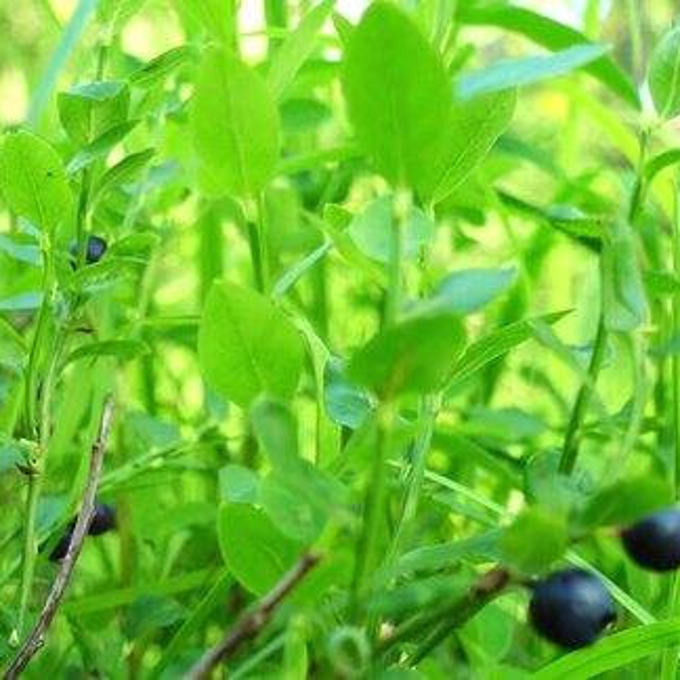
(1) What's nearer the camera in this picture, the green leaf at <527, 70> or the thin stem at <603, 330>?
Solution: The green leaf
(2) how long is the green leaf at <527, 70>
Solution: 2 centimeters
